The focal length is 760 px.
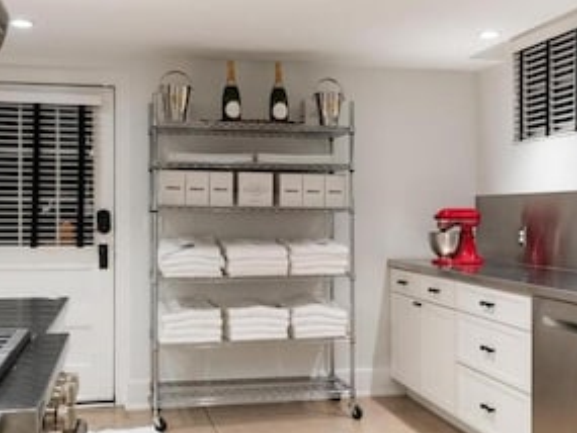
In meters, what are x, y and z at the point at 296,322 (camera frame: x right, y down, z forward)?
(0.05, 0.61, 4.33)

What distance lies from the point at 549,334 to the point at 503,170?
1.92 metres

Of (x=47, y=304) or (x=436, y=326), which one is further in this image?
(x=436, y=326)

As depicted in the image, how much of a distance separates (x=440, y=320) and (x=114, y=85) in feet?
7.73

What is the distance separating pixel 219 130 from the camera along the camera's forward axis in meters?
4.44

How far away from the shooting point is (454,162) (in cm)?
503

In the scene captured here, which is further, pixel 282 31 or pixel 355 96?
pixel 355 96

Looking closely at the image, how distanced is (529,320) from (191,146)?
2349mm

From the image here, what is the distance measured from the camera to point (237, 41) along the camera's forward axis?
4.19m

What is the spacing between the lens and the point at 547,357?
3.00 m

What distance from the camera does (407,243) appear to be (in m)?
4.95

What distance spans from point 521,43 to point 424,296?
5.00 feet

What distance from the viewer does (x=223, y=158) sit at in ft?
14.1

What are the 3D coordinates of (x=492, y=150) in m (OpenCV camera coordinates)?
(1.32, -0.42, 4.85)

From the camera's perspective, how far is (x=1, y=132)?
14.7 ft

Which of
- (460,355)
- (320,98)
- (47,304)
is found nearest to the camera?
(47,304)

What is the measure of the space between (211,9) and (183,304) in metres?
1.74

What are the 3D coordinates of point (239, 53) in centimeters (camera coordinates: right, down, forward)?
(-28, -97, 452)

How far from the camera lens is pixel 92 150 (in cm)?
460

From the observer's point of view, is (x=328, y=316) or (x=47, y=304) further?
(x=328, y=316)

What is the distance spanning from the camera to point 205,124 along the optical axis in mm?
4280

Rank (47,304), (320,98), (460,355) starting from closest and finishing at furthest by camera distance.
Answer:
(47,304) → (460,355) → (320,98)

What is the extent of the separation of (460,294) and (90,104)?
244 centimetres
